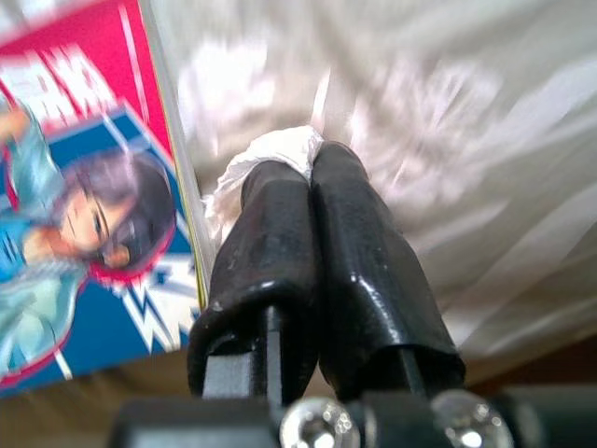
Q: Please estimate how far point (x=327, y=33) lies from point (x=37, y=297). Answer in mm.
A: 151
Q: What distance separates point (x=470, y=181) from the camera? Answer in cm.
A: 13.3
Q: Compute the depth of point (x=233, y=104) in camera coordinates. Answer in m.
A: 0.143
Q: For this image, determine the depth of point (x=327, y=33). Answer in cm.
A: 14.5
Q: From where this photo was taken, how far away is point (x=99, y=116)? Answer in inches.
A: 5.7
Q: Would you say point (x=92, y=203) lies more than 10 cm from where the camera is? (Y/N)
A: Y
